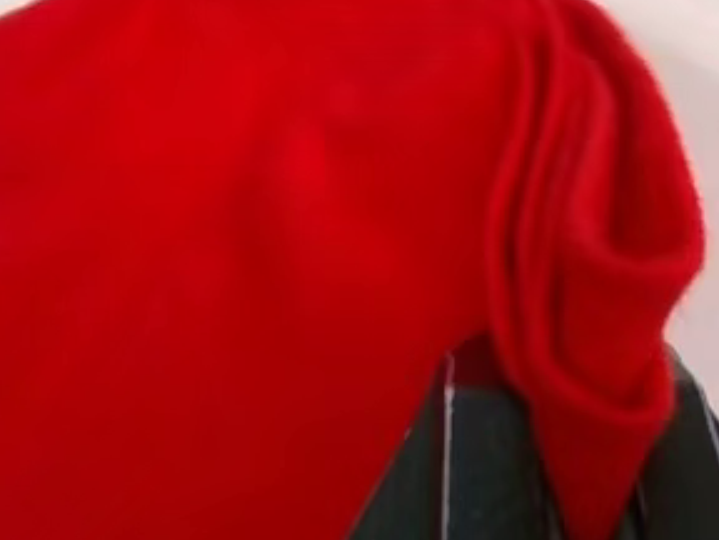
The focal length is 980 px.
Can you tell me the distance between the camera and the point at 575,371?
0.070m

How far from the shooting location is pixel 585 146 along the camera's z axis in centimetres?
8.0

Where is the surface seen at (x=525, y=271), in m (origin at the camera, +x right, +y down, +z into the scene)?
(0.013, 0.000, 0.074)

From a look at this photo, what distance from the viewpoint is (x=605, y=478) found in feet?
0.213

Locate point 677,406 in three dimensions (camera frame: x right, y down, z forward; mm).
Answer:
(23, 10, 68)

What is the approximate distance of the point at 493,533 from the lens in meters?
0.062

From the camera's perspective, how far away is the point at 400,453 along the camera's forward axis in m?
0.069

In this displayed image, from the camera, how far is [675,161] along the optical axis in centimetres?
8.1

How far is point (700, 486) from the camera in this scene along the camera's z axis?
0.064 meters

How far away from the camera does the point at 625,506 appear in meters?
0.064

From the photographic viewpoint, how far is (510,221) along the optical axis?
0.269ft

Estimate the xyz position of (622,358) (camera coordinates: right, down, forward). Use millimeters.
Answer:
(19, 6, 70)
